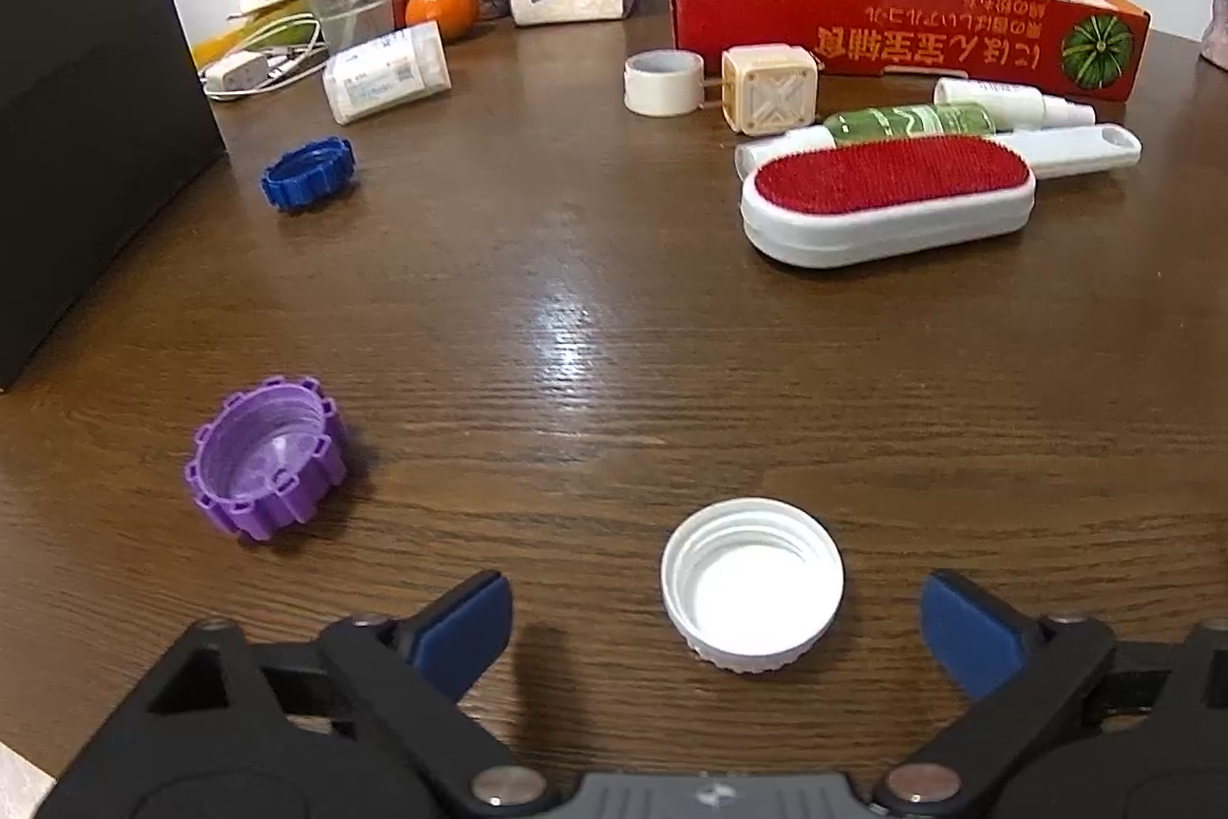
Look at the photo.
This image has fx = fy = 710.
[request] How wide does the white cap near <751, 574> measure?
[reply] About 0.041 m
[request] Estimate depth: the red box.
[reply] About 0.378 m
